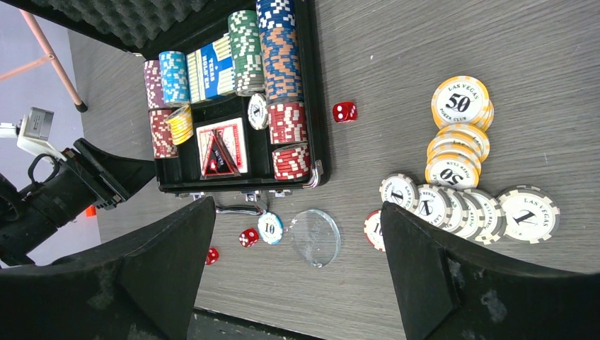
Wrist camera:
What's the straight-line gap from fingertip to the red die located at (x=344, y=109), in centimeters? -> about 16 cm
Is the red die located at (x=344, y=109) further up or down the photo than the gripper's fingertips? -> up
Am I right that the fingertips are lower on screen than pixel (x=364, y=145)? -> yes
